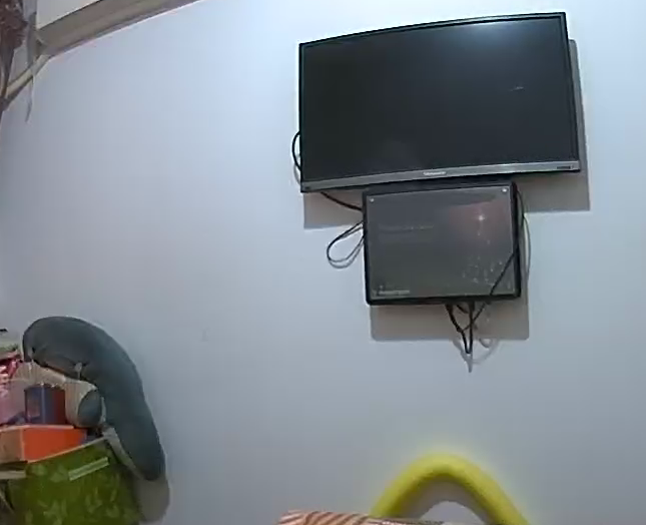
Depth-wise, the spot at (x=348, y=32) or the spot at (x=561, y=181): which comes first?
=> The spot at (x=561, y=181) is nearer.
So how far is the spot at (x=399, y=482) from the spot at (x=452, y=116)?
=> Approximately 97 cm.
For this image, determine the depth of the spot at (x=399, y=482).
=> Its depth is about 157 cm.
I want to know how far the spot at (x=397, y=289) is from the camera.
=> Roughly 155 cm from the viewpoint.
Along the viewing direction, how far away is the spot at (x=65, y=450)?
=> The depth is 166 cm.
